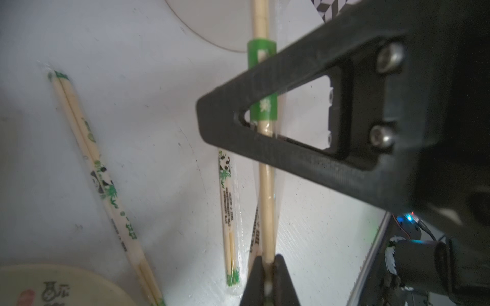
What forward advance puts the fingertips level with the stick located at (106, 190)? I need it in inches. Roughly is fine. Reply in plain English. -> The gripper's remaining advance to be level with the stick located at (106, 190) is 2 inches.
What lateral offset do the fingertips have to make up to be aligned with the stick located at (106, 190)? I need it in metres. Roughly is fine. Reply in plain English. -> Compared with the fingertips, the stick located at (106, 190) sits off to the side by 0.13 metres to the left.
